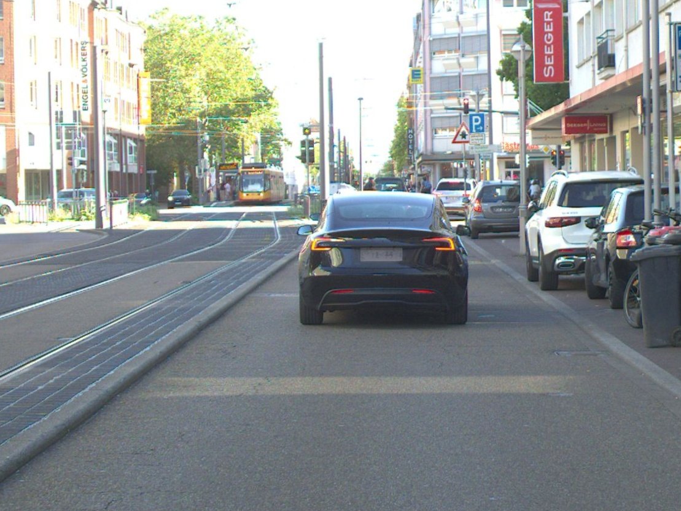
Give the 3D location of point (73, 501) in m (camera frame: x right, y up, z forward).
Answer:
(-1.28, -1.17, 10.20)

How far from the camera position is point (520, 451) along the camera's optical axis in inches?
473

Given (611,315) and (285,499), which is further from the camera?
(611,315)

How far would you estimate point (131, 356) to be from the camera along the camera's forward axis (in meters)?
17.5

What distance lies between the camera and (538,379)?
16.3 metres

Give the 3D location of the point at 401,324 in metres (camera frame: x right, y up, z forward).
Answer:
(0.64, -0.73, 22.35)

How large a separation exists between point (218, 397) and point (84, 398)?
3.63 feet

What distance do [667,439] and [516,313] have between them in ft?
38.8

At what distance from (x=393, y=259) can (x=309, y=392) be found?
6.68 meters

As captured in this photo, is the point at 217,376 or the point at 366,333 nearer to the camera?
the point at 217,376

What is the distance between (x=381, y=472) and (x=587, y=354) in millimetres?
8171

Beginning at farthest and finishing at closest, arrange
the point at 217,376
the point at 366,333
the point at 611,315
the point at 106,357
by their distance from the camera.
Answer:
the point at 611,315 → the point at 366,333 → the point at 106,357 → the point at 217,376

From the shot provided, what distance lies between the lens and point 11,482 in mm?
10613

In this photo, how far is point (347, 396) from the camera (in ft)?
49.2

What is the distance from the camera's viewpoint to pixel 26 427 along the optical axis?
41.4ft

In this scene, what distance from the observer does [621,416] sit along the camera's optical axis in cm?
1364

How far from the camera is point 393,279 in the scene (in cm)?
2193

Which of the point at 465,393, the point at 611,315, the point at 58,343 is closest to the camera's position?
the point at 465,393

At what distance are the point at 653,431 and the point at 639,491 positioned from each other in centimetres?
250

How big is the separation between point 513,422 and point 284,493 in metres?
3.22

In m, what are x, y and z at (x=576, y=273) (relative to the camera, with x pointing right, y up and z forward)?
(3.29, -0.25, 29.28)

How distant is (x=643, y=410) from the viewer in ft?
46.0

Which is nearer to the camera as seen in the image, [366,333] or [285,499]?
[285,499]
